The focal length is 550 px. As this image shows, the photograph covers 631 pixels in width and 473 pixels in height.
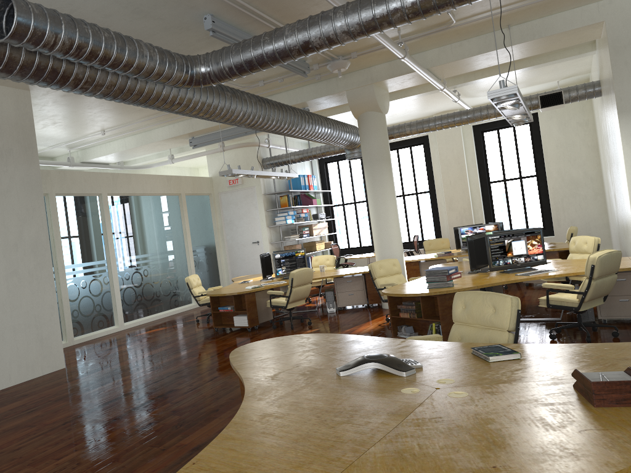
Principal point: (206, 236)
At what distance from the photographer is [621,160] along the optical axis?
8.30 metres

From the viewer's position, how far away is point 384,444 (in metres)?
2.34

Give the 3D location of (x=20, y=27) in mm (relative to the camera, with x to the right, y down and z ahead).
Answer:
(-1366, -1539, 4020)

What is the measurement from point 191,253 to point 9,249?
690cm

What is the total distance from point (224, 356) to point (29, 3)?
17.9 ft

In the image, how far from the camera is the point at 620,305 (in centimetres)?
684

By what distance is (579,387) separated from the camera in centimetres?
264

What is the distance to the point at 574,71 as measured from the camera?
40.5 ft

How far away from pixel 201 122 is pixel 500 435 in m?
10.3

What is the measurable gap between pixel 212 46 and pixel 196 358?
178 inches

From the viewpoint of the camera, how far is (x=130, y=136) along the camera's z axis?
13090 millimetres

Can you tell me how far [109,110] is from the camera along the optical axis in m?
10.5

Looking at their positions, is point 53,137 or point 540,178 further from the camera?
point 540,178

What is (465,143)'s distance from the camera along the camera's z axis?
15.4 meters

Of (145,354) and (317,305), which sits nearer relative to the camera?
(145,354)

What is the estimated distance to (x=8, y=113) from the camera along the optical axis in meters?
8.31

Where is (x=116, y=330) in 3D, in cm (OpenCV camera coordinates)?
(-194, 204, 1186)

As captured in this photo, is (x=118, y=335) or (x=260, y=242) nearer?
(x=118, y=335)

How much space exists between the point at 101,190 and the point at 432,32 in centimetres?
712

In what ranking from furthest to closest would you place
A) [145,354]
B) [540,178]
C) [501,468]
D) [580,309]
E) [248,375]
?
1. [540,178]
2. [145,354]
3. [580,309]
4. [248,375]
5. [501,468]

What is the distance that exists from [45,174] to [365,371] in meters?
8.59

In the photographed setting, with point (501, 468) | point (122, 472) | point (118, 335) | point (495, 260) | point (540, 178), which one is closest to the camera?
point (501, 468)

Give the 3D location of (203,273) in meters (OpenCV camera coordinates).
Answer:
(-0.09, 1.00, 14.94)
